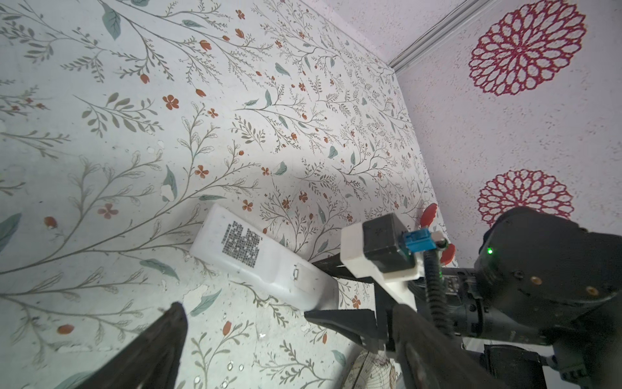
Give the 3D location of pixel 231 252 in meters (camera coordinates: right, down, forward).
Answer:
(-0.055, 0.050, 0.195)

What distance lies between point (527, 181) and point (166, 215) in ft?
2.632

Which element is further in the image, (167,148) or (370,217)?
(370,217)

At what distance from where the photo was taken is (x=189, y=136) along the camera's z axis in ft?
0.796

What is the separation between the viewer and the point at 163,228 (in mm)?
203

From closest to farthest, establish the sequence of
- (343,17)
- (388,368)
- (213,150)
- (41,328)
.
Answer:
(41,328), (213,150), (388,368), (343,17)

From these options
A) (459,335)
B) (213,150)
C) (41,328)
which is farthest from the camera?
(213,150)

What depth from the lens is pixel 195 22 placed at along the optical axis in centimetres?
29.3

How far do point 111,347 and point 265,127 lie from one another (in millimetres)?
267

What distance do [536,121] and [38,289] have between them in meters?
0.907

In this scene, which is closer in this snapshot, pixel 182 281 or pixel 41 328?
pixel 41 328

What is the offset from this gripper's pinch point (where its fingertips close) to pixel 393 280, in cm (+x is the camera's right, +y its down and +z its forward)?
(7.7, 1.1, 6.9)

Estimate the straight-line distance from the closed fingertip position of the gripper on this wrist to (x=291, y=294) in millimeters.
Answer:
136

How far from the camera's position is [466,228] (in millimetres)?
650

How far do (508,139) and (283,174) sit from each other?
2.168 ft

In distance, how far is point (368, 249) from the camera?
15.5 cm

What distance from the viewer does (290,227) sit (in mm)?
293

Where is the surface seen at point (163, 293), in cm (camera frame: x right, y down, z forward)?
(-11.2, 8.2, 18.9)

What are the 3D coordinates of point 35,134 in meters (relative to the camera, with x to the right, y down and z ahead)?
(-0.199, -0.042, 0.168)

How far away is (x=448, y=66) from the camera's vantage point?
683 mm

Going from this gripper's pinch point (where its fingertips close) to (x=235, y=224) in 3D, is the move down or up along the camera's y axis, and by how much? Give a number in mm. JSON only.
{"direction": "up", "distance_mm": 22}

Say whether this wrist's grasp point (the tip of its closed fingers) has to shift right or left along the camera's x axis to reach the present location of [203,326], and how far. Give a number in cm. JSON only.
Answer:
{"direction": "left", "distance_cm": 8.1}

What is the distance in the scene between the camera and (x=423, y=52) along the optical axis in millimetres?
730

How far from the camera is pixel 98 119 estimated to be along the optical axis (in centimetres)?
19.6

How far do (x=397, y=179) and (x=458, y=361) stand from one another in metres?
0.526

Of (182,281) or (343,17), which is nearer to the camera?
(182,281)

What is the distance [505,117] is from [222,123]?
2.437ft
